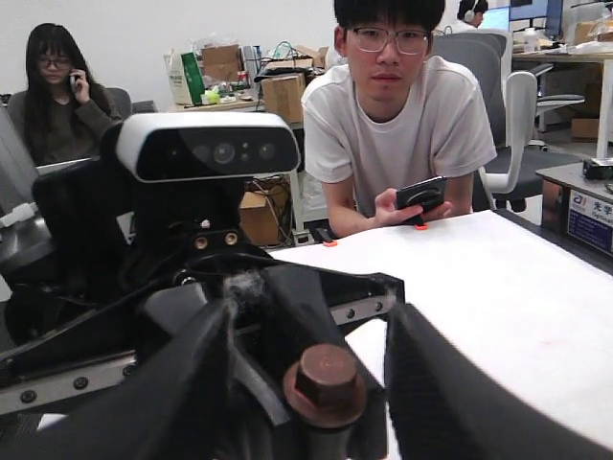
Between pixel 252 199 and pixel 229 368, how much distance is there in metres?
1.985

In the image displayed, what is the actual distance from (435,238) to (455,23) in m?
2.929

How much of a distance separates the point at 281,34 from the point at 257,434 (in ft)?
10.800

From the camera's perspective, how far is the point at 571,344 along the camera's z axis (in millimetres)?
422

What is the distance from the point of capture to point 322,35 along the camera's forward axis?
321.2 cm

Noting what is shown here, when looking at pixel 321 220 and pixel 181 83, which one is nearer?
pixel 321 220

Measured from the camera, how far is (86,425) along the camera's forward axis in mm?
71

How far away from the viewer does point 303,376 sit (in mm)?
109

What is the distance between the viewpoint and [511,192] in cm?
147.8

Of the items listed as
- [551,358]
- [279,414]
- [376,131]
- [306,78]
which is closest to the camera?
[279,414]

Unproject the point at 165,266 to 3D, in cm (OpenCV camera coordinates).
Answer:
(-6.0, 2.2, 18.5)

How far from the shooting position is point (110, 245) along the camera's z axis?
0.782ft

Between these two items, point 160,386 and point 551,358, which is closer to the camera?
point 160,386

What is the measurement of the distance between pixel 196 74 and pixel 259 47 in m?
0.706

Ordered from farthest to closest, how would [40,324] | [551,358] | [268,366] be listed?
[551,358], [40,324], [268,366]

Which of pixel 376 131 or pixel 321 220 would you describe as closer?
pixel 376 131

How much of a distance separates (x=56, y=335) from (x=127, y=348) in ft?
0.076

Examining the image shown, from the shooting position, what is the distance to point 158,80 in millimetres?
3092

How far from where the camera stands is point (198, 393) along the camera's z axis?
3.43 inches

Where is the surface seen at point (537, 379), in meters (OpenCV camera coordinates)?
(0.184, 0.139, 0.388)

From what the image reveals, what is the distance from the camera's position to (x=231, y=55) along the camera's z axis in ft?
9.346

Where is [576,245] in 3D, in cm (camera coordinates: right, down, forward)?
(33.3, 4.5, 59.9)

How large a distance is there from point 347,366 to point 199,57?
2.960 metres
